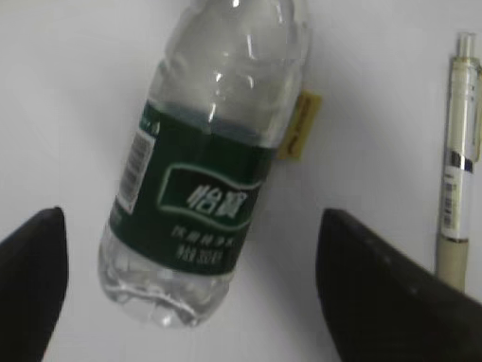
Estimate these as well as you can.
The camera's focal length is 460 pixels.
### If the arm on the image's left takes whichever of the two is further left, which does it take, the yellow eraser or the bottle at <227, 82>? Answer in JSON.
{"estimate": "the bottle"}

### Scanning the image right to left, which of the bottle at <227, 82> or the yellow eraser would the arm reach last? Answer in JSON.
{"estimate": "the bottle"}

